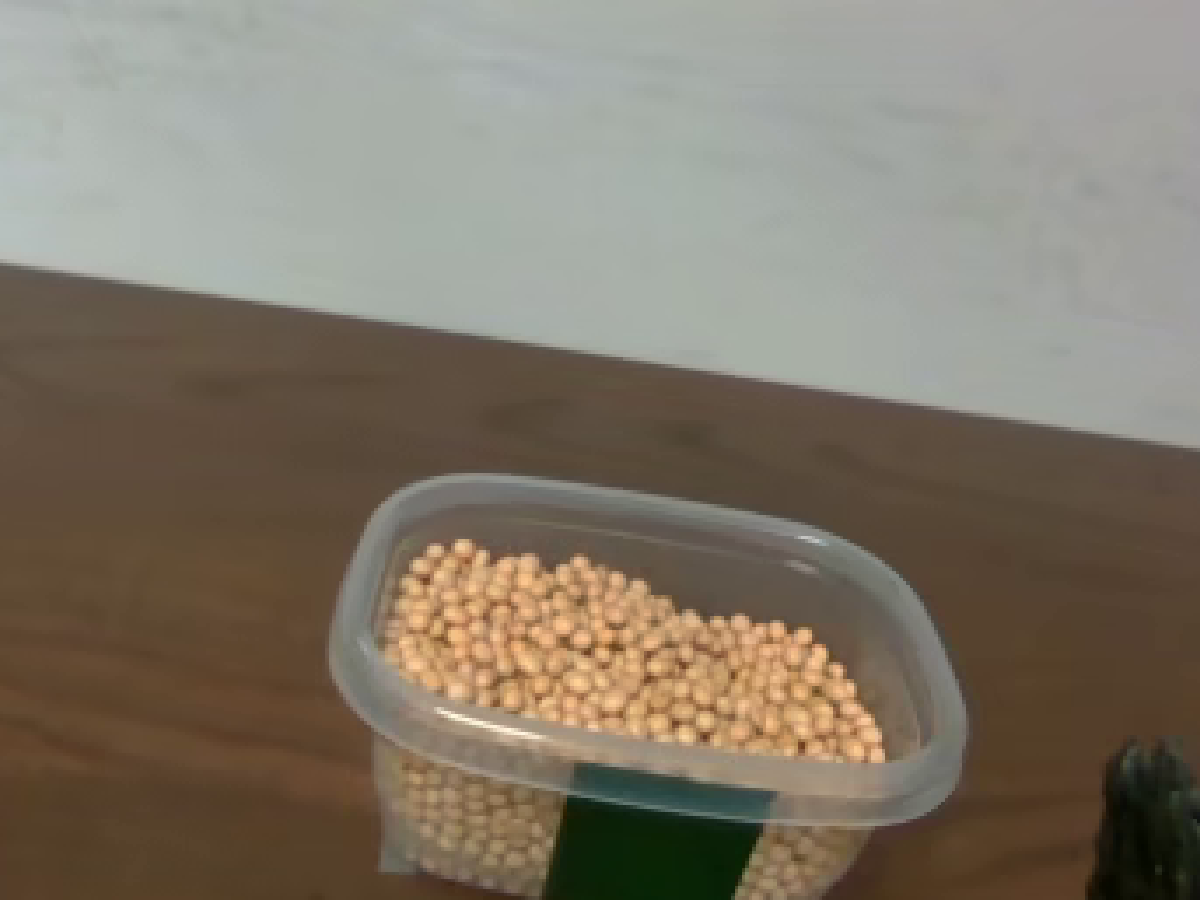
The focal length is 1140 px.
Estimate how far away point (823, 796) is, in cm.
25.0
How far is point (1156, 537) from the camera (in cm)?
54.6
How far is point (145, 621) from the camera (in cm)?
38.0
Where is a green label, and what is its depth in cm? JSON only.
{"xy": [645, 866], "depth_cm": 27.7}
